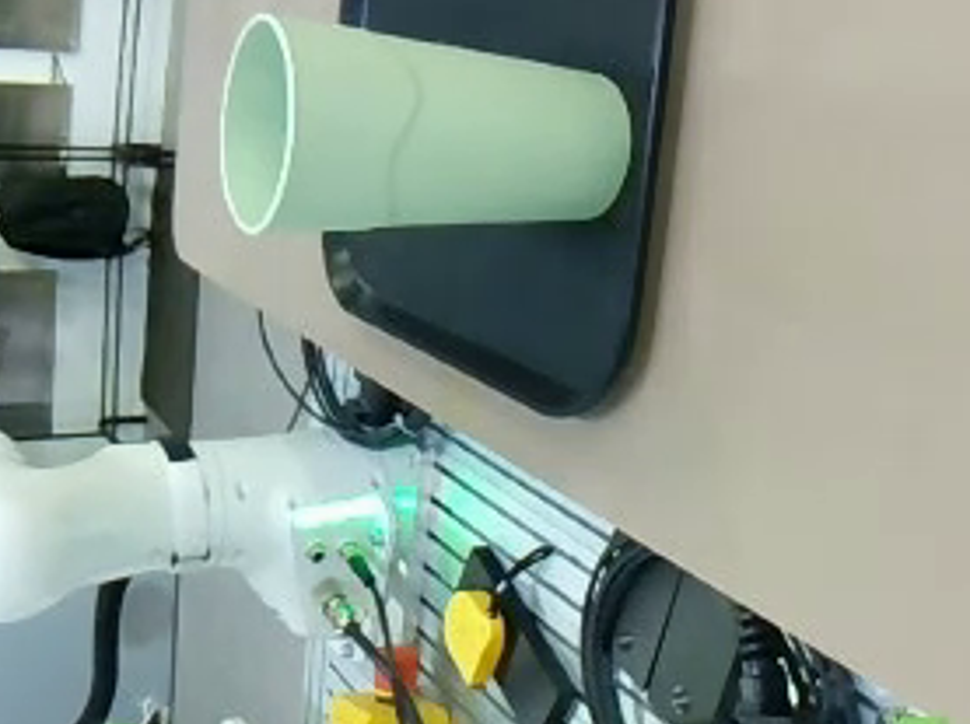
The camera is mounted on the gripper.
Give me the width of the mint cup at (358, 131), please. (Unit: centimetres) Round it.
=> ~7 cm
longest dimension the mint cup at (358, 131)
(Unit: centimetres) Round it.
=> ~17 cm
